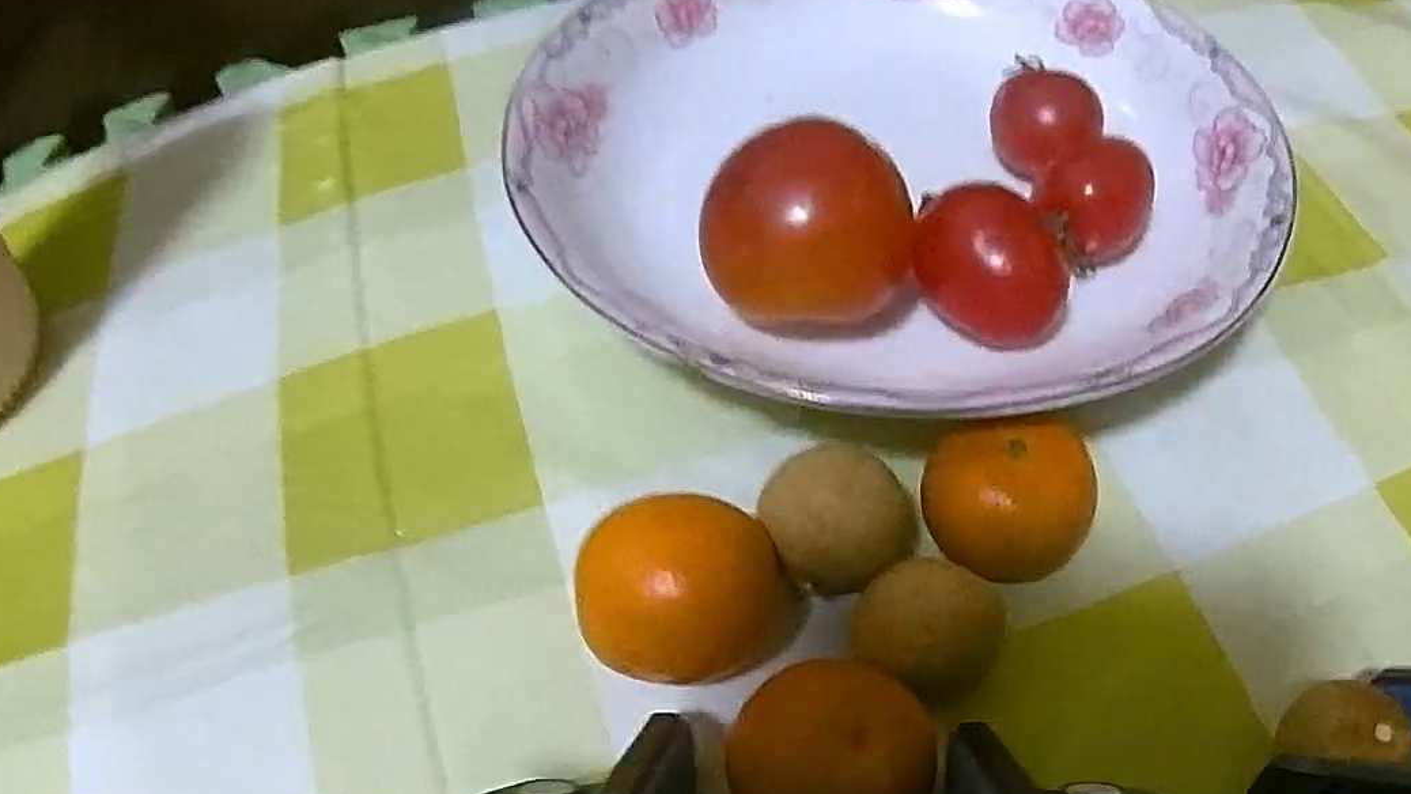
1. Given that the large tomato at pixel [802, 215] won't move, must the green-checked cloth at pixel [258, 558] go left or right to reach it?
Right.
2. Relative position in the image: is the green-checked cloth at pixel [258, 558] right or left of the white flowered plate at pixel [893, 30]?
Left.
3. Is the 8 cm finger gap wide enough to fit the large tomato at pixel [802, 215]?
Yes.
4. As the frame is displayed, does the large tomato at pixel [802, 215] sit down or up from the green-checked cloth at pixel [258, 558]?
Up.
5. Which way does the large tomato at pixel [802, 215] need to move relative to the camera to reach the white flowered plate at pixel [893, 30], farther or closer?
Farther.
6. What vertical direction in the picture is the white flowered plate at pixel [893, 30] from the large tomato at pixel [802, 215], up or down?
Up.
